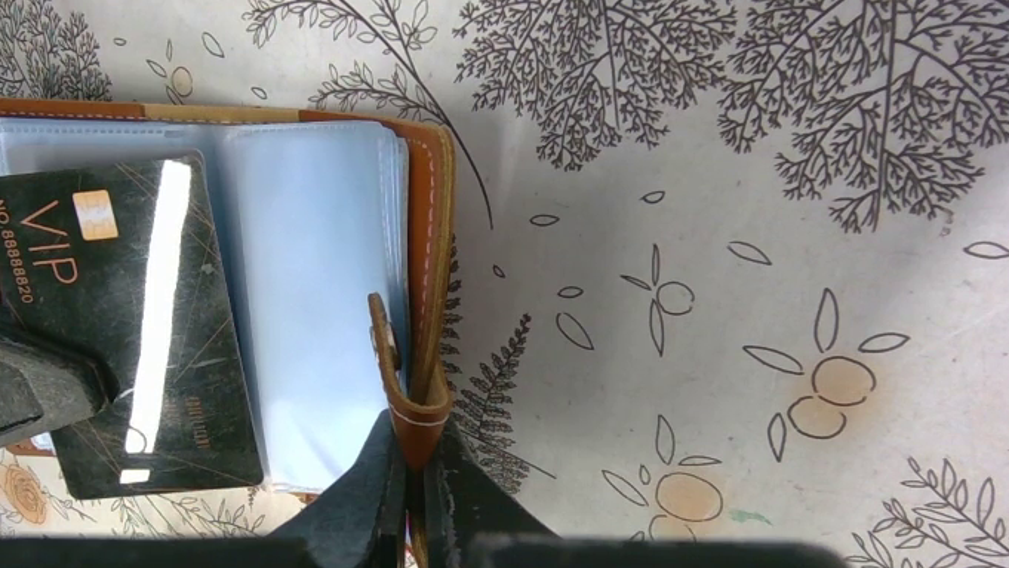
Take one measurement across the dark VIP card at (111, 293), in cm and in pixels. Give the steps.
Real span ≈ 8.3 cm
Opposite edges: (87, 169), (149, 491)
Span in pixels = √((149 - 87)² + (491 - 169)²) = 328 px
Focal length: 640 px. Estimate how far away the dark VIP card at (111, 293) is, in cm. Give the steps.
Depth = focal length × real span / span in pixels = 640 × 8.3 / 328 = 16.2 cm
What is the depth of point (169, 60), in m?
0.16
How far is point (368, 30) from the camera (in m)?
0.14
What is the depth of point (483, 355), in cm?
14.4
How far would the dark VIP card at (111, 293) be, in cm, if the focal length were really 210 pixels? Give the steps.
Depth = focal length × real span / span in pixels = 210 × 8.3 / 328 = 5.3 cm
